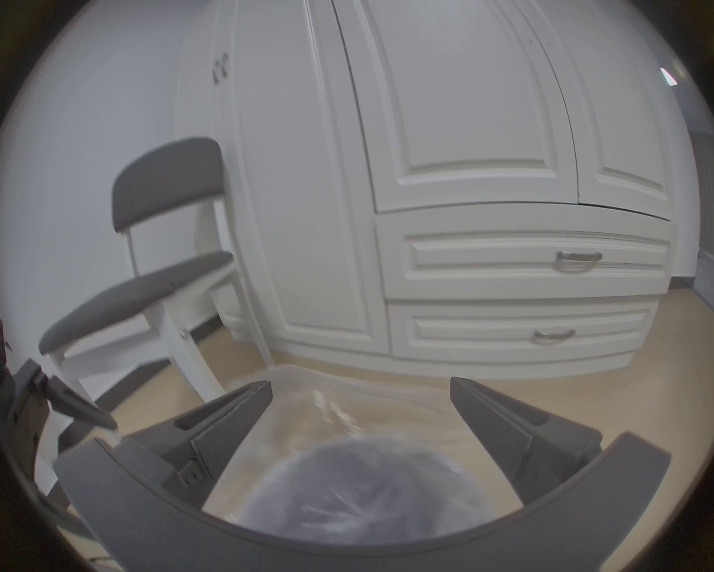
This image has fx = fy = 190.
Estimate the camera's range to the spot at pixel (413, 290).
[a] 9in [b] 15in [c] 6in [d] 25in
b
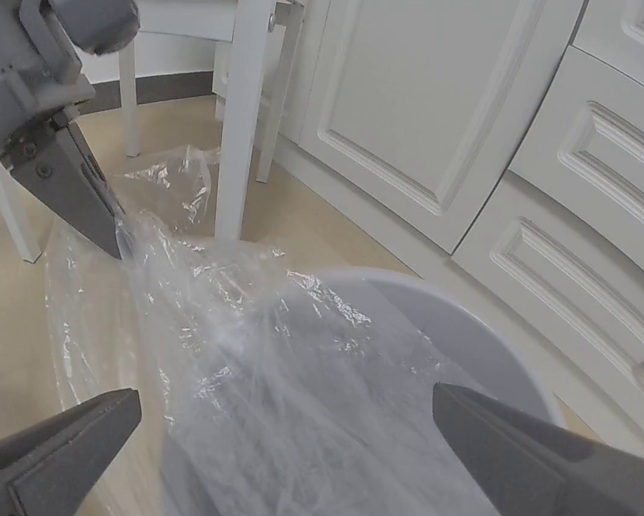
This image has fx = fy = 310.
Estimate the camera's range to the spot at pixel (23, 231).
[a] 13in [b] 26in [c] 7in [d] 52in
a
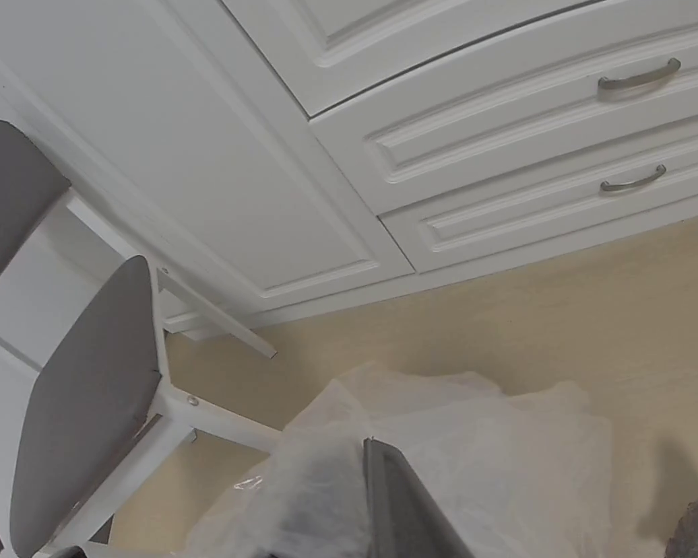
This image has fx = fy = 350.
Estimate the camera's range to the spot at pixel (140, 547).
[a] 28in [b] 13in
a
